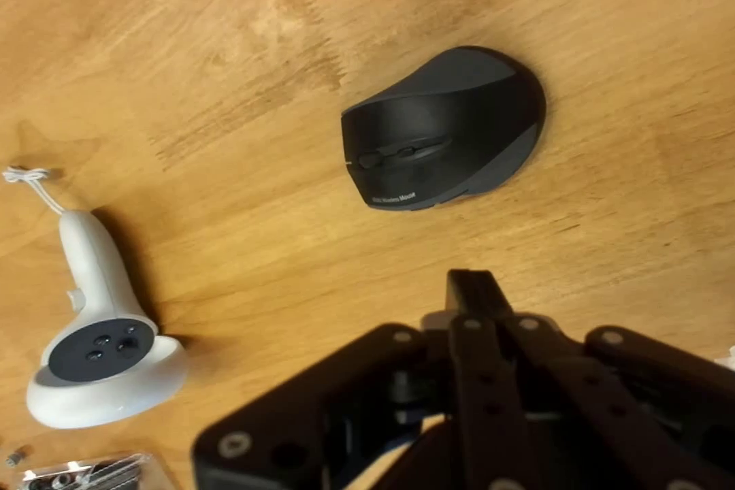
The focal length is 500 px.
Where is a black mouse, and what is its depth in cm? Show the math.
Pixel: (456, 129)
Endpoints: (356, 187), (537, 78)
Size in the image = sqrt((537 - 356)^2 + (187 - 78)^2) = 211 px
True size: about 10.3 cm
Distance from the camera = focal length * true size / size in the image = 500 * 10.3 / 211 = 24.4 cm
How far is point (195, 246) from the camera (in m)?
0.333
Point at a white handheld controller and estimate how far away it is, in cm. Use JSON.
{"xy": [103, 305], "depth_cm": 32.6}
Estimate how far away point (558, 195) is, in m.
0.259
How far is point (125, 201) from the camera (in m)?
0.334
